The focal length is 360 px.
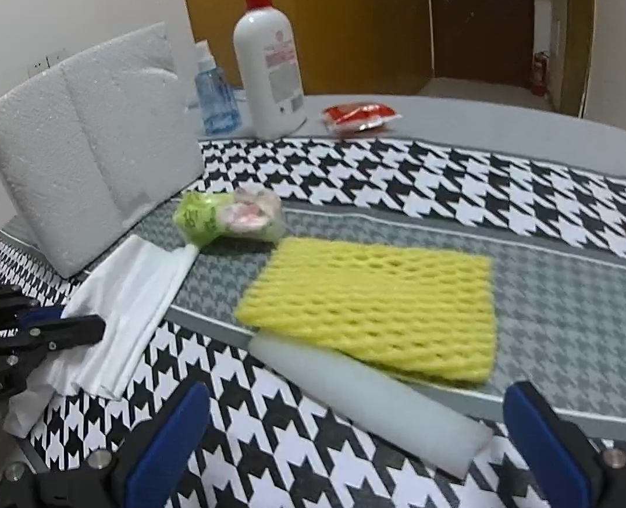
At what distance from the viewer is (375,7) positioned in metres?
1.798

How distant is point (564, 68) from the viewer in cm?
182.0

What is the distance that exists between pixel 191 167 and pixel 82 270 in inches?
5.52

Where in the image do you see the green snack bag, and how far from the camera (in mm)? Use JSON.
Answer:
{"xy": [227, 218], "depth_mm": 213}

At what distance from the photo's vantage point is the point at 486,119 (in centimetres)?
34.2

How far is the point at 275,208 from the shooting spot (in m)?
0.222

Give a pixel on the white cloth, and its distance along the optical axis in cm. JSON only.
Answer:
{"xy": [128, 308], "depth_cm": 20.4}

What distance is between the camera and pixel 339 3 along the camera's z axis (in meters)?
1.449

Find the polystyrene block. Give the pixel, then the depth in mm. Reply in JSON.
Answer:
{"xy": [93, 146], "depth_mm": 236}

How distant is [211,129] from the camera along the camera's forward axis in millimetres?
441

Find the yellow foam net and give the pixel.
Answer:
(378, 305)

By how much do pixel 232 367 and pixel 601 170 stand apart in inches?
13.11

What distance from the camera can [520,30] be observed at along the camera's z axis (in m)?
2.514

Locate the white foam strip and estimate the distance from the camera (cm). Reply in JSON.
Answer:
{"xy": [372, 398], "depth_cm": 12.5}

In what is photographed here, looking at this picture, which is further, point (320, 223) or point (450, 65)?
point (450, 65)

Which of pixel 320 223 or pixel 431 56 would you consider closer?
pixel 320 223

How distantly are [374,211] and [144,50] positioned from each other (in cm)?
23.8

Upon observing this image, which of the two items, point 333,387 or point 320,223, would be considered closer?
point 333,387

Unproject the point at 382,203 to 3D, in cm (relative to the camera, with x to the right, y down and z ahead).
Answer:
(4.7, -3.5, 24.1)

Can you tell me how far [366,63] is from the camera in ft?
6.120

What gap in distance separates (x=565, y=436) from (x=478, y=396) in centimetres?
6.2

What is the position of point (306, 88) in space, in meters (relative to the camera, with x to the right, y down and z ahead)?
(-0.041, -0.704, 1.406)
